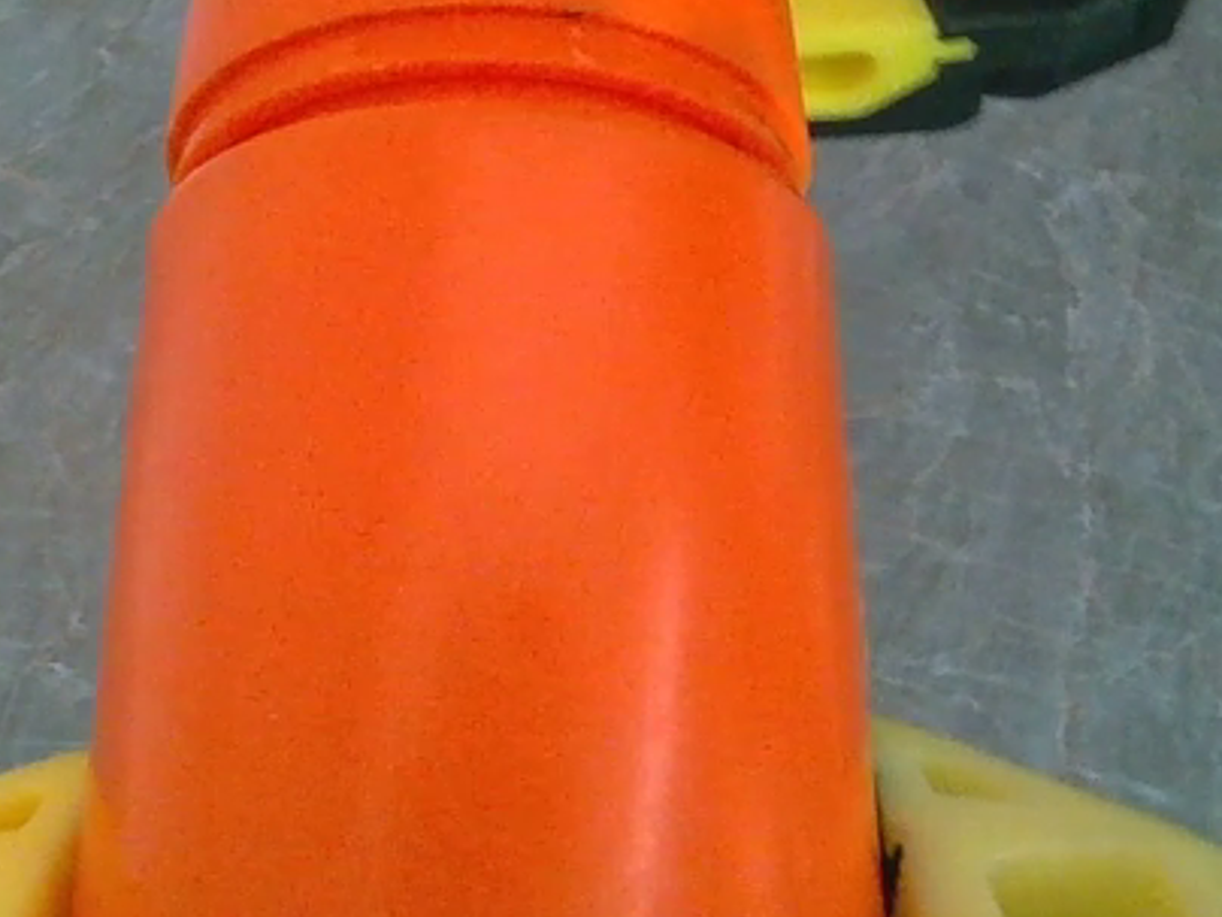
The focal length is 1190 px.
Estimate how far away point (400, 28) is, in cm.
7.4
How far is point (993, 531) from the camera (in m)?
0.334
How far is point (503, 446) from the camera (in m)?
0.065
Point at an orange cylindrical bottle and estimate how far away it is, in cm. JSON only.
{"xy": [479, 736], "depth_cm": 6.1}
